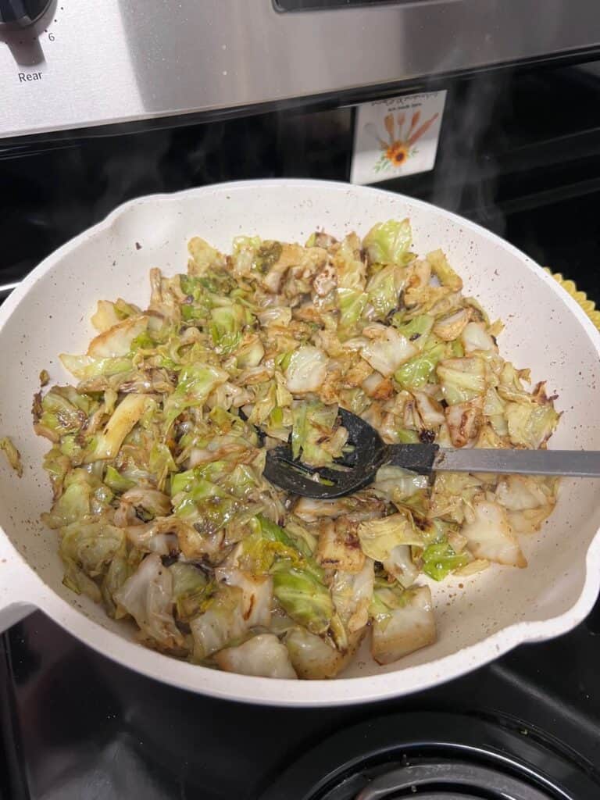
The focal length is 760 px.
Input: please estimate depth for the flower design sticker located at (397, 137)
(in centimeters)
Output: 45.0
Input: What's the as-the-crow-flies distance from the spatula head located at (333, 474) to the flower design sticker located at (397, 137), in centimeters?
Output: 20.8
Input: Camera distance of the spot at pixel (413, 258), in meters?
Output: 0.443
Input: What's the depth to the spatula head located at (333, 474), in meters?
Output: 0.379
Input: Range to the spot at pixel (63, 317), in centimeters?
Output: 40.0
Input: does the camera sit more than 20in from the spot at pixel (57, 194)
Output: no
